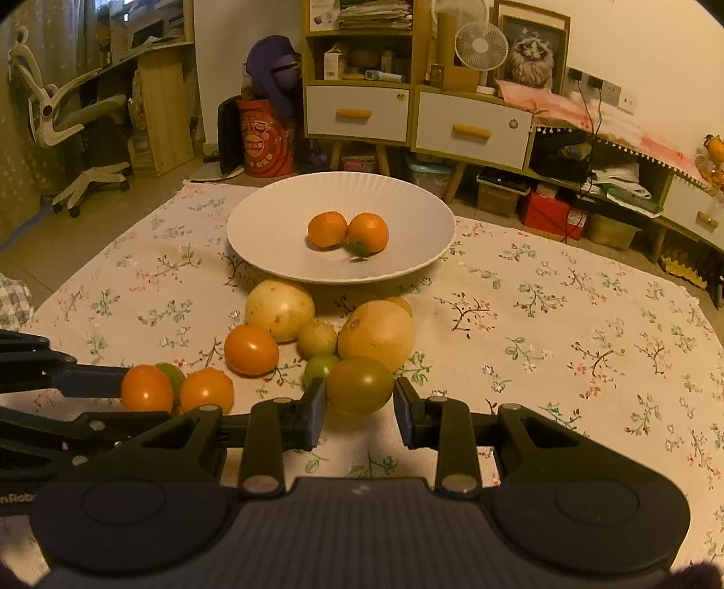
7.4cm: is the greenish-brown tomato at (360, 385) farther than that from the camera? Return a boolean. True
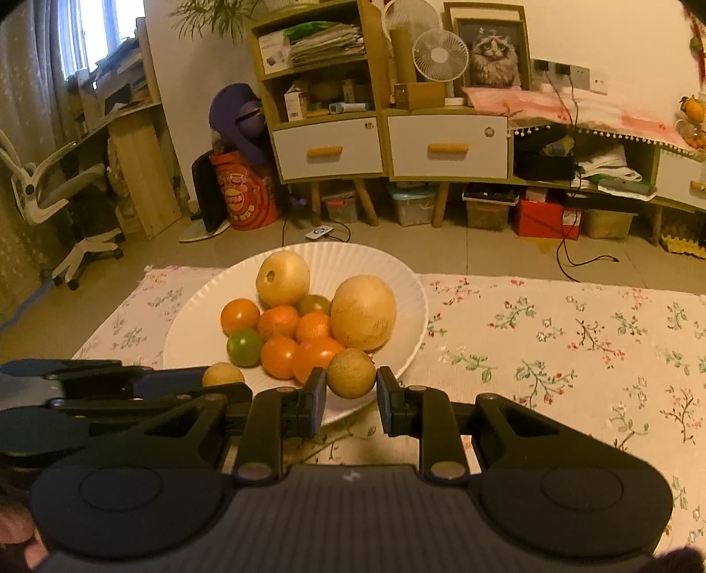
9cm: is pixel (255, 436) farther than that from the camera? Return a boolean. False
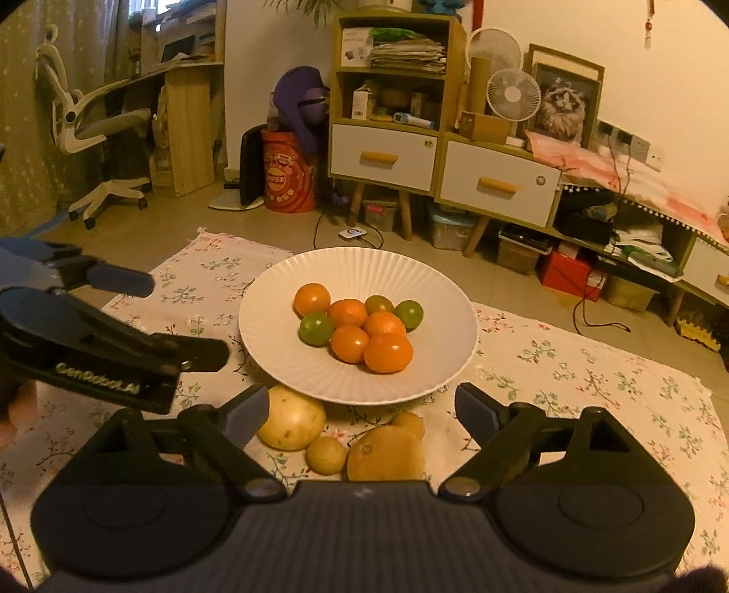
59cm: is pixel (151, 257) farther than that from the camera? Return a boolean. True
